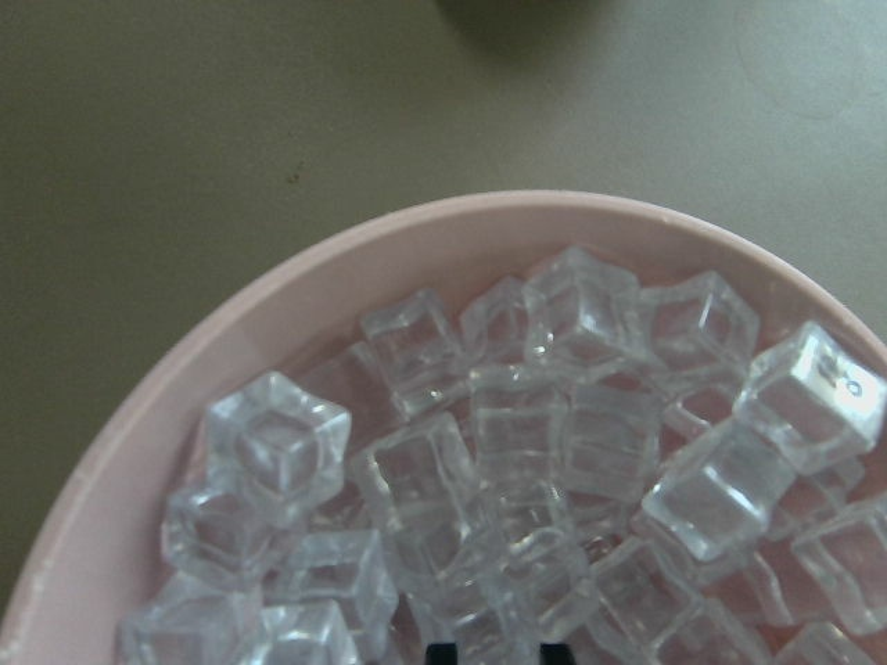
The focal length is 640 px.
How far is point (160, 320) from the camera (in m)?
0.202
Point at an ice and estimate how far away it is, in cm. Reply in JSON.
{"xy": [808, 398], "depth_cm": 13.9}
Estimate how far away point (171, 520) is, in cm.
13.9
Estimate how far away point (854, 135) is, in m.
0.287
